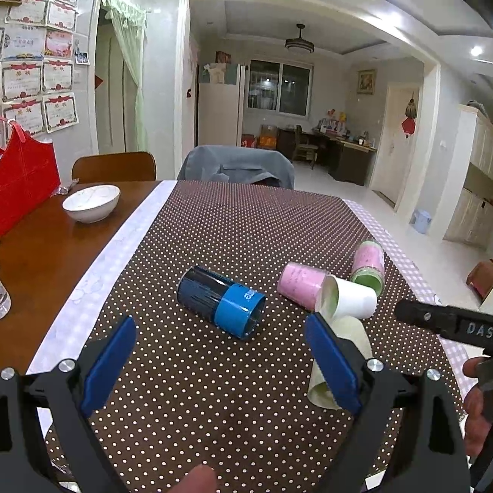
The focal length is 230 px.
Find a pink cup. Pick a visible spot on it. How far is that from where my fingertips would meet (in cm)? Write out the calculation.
Where the fingertips would meet: at (218, 314), depth ≈ 13.1 cm
Pink cup: at (301, 283), depth ≈ 33.1 cm
Ahead = object depth - fingertip depth = 33.1 - 13.1 = 20.0 cm
Right of the fingertips ≈ 12.3 cm
Down from the fingertips ≈ 0.9 cm
Distance = √(ahead² + right² + down²) = √(20.0² + 12.3² + 0.9²) = 23.5 cm
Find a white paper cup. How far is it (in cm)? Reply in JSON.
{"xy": [350, 296], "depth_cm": 29.5}
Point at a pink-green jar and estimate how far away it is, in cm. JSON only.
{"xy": [369, 262], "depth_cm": 35.5}
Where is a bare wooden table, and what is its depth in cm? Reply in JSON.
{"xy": [39, 258], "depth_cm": 41.8}
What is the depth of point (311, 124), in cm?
421.0
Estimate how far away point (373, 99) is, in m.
2.809
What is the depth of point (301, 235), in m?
0.538
